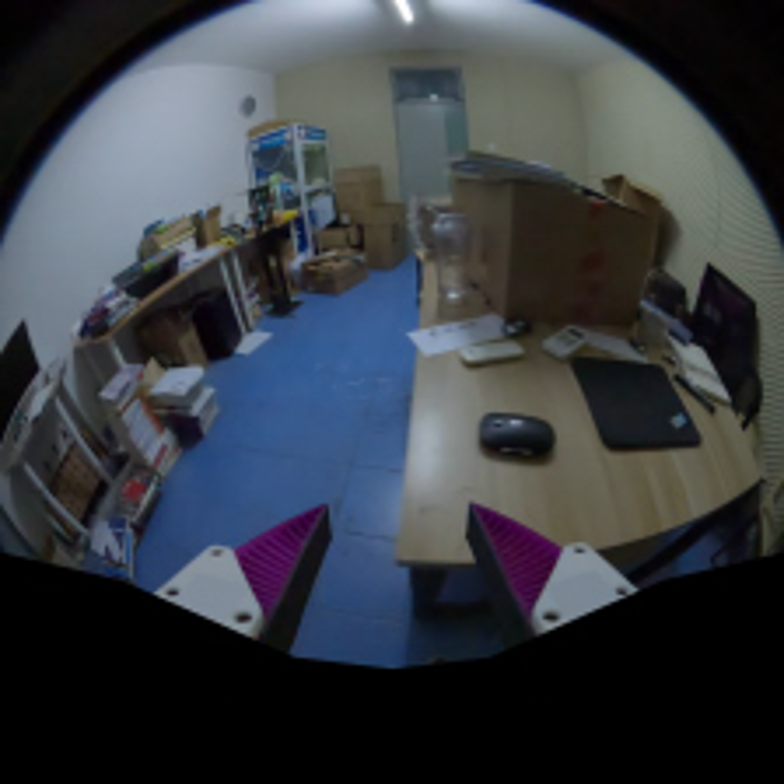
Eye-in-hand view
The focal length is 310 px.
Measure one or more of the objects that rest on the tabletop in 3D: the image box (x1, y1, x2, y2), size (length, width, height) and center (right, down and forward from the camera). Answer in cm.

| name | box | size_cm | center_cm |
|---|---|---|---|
| black computer mouse | [480, 413, 556, 458] | [10.1, 4.2, 3.2] | [16.1, 5.7, 36.4] |

